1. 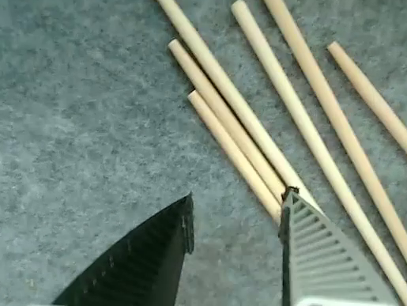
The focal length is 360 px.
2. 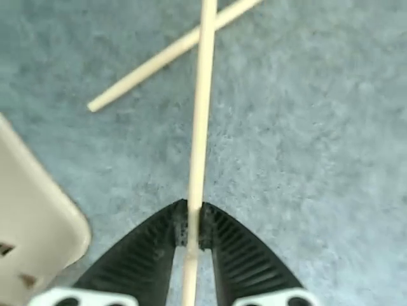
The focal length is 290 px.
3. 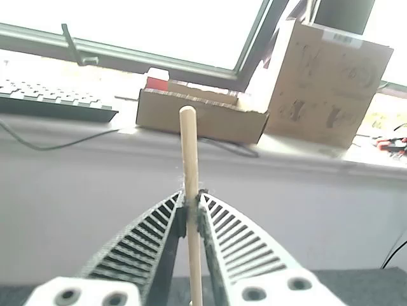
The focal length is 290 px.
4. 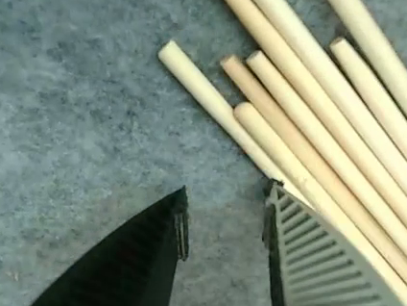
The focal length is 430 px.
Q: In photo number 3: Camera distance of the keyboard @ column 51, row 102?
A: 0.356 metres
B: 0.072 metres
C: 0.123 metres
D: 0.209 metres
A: A
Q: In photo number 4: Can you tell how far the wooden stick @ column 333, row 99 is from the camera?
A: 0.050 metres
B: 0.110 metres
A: B
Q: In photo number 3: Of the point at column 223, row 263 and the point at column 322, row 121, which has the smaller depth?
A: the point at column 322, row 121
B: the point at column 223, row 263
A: B
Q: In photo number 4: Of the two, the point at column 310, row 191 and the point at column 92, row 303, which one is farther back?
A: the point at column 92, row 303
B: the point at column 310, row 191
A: B
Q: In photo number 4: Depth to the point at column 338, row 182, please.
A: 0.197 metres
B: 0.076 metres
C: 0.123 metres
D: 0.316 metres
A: C
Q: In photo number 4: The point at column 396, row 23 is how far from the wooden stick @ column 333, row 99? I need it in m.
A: 0.023 metres
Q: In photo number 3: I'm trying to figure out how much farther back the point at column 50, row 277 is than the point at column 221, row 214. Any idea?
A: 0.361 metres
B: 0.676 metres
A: A
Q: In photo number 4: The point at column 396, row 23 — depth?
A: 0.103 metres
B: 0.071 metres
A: A
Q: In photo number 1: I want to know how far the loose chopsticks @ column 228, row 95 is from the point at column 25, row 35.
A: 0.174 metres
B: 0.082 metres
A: B
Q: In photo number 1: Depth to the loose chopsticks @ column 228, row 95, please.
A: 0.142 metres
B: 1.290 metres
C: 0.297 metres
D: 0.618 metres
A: A
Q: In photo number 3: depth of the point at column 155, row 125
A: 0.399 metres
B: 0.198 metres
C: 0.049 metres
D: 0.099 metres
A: A
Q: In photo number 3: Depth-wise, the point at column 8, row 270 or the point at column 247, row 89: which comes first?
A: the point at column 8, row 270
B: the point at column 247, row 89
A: A
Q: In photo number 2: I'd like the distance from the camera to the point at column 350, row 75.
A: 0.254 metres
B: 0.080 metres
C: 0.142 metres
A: C
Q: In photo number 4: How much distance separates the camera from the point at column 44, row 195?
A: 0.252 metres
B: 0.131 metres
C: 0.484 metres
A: B
